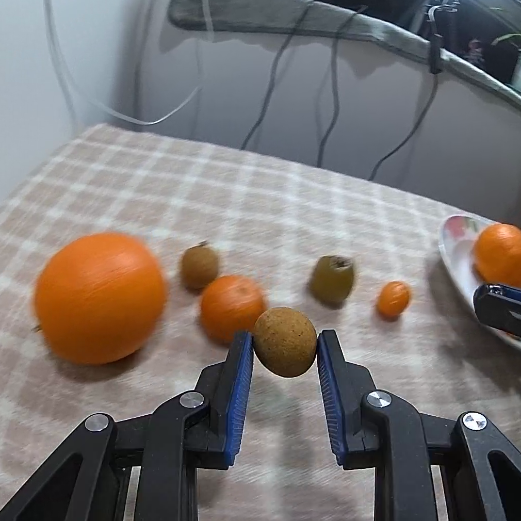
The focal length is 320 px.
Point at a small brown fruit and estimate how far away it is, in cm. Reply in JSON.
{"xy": [284, 332], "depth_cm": 11.1}
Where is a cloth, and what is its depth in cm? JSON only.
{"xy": [287, 498], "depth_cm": 12.0}
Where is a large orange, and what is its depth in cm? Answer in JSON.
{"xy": [100, 293], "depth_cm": 12.3}
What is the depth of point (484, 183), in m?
0.55
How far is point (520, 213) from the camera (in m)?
0.59
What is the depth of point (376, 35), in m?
0.37
